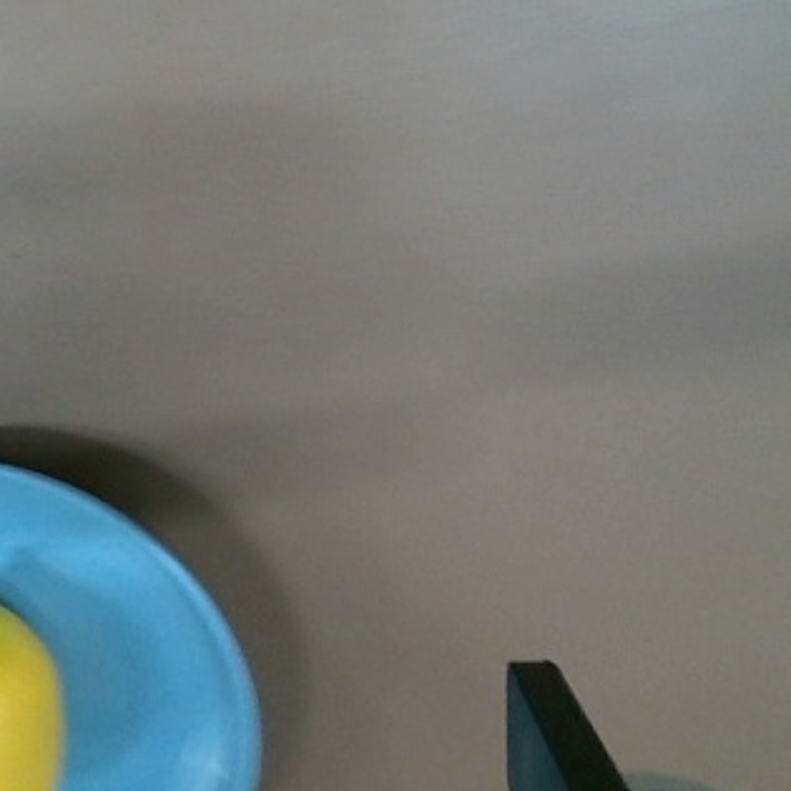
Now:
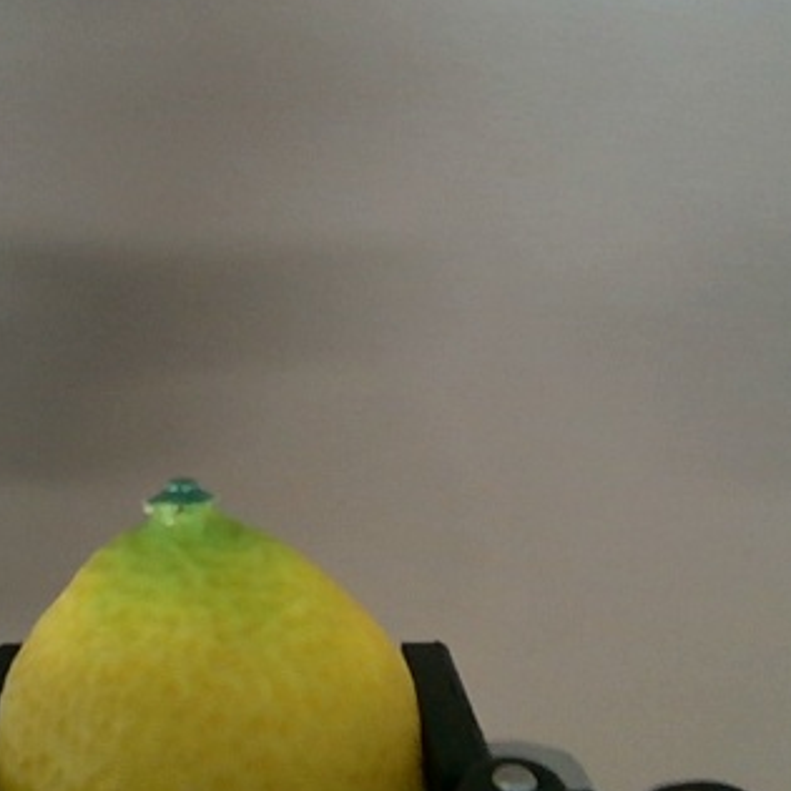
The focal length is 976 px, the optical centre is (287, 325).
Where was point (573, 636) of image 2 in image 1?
out of view
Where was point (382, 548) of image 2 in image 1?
out of view
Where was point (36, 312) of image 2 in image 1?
[632, 374]
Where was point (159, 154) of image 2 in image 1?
[760, 188]
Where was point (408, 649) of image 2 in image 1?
on the gripper
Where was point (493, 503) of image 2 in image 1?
out of view
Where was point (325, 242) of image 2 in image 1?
out of view
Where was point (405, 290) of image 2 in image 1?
out of view
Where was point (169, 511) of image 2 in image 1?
moved
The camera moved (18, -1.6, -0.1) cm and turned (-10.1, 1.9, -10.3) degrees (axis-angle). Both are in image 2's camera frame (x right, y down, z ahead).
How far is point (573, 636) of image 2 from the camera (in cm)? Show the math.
Match in image 1: out of view, so can't triangulate
Depth ~ 34.6 cm
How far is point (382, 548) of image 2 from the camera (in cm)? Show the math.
Match in image 1: out of view, so can't triangulate
Depth ~ 33.7 cm
